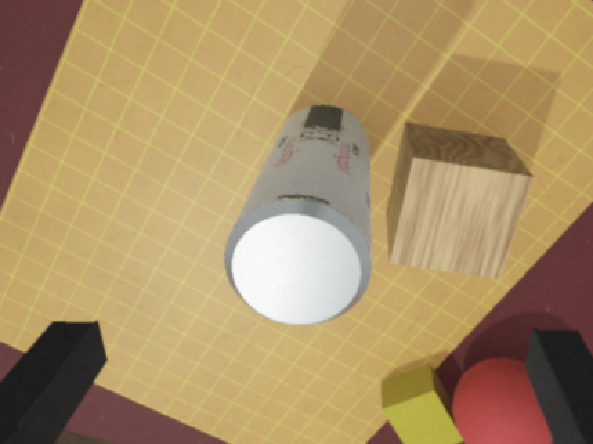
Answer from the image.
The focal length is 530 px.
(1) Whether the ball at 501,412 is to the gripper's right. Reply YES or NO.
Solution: YES
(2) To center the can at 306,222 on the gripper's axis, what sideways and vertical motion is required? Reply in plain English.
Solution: 0.8 cm to the left and 0.0 cm up to line up with the can at 306,222.
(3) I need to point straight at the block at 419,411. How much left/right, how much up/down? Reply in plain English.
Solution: Move the gripper 5.0 cm to the right and 19.9 cm down.
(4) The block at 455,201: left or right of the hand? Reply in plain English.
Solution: Right, no doubt.
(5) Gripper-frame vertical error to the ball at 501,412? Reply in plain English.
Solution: Approximately 17.0 cm down.
